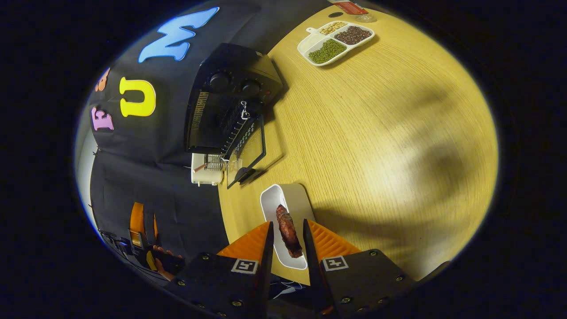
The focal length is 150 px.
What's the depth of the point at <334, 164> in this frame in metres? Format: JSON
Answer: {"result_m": 0.18}
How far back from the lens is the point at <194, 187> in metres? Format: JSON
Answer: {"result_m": 0.90}
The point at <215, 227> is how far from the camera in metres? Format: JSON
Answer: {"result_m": 0.83}
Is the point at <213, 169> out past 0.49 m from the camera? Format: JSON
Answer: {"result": true}
